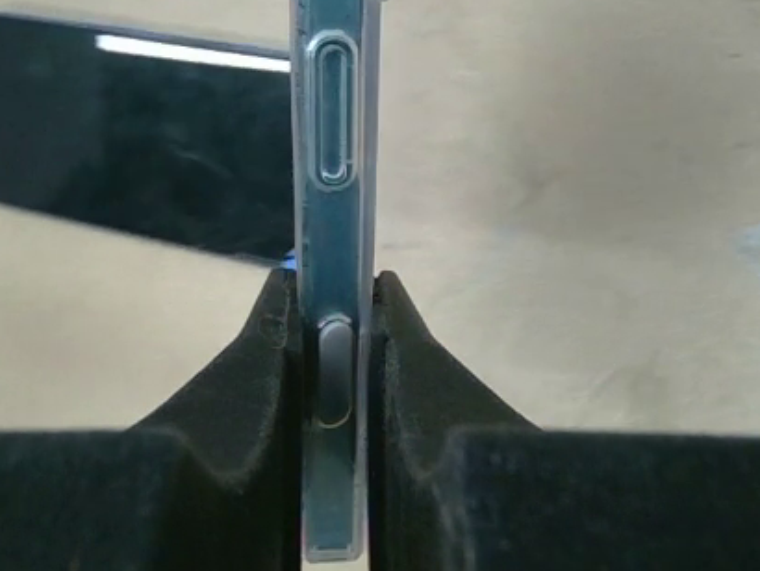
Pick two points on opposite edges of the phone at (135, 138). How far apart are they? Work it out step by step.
Real size: about 7.1 cm
Endpoints: (122, 230), (151, 32)
Apparent size = sqrt((151 - 122)^2 + (230 - 32)^2) = 200 px
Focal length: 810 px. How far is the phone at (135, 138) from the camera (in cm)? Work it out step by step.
Depth = focal length * real size / apparent size = 810 * 7.1 / 200 = 28.8 cm
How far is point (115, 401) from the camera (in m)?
0.304
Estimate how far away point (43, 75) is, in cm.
29.3
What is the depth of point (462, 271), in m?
0.256
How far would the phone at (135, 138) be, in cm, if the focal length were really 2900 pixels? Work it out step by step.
Depth = focal length * real size / apparent size = 2900 * 7.1 / 200 = 103.0 cm
